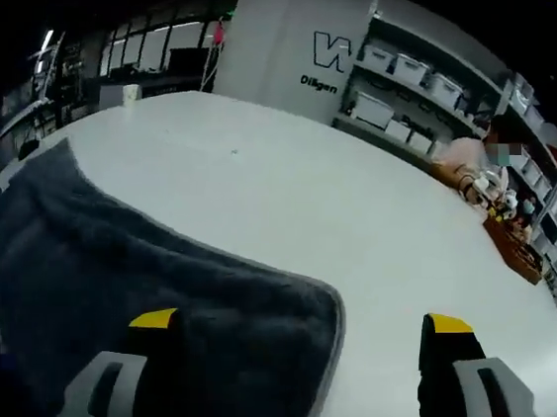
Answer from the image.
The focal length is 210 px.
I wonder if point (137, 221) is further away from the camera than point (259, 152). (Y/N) N.
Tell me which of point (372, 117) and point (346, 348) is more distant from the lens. point (372, 117)
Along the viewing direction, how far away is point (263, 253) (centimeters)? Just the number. 22.3
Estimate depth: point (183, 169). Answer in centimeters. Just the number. 32.0
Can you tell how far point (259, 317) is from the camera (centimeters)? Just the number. 14.9
